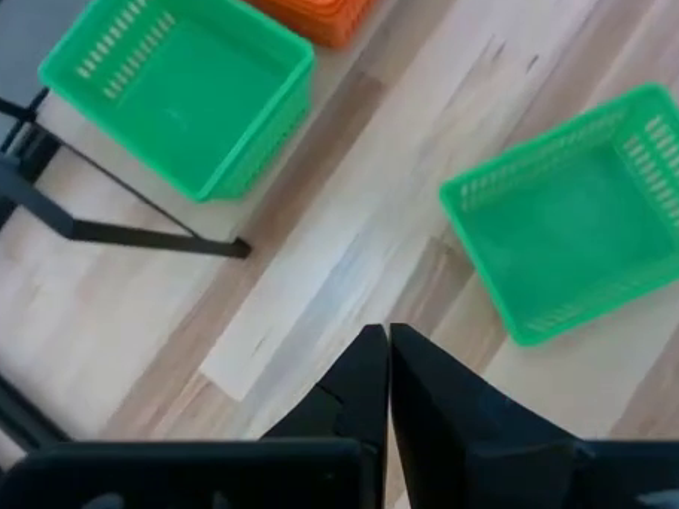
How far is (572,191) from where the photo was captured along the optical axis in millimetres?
349

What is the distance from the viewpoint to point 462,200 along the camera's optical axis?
0.33 meters

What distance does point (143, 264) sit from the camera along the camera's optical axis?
1.307 feet

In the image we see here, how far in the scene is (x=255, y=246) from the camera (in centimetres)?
38.5

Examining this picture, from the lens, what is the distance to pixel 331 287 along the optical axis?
368mm

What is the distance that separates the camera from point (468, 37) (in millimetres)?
385

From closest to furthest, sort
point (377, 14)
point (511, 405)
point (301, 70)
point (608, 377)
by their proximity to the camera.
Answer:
point (511, 405) < point (301, 70) < point (608, 377) < point (377, 14)

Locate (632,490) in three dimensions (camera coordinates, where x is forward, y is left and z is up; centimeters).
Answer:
(3.5, -2.2, -1.8)

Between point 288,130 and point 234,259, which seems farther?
point 234,259

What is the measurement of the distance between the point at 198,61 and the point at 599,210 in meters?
0.31

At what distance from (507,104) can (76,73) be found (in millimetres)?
312

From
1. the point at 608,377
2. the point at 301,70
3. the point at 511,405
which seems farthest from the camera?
the point at 608,377

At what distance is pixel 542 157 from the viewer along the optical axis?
32.2 centimetres

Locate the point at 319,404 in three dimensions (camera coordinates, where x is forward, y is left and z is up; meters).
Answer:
(0.068, 0.003, -0.021)

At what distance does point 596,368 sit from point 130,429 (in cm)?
35.0

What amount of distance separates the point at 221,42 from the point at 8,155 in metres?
0.22

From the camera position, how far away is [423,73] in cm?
38.6

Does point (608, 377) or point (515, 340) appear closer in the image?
point (515, 340)

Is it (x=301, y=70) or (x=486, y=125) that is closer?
(x=301, y=70)

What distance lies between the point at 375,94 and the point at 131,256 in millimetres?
242

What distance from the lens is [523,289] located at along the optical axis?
0.34 meters

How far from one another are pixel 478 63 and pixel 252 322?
27.0 cm

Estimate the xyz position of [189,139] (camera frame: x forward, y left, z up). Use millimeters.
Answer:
(351, 109, 84)
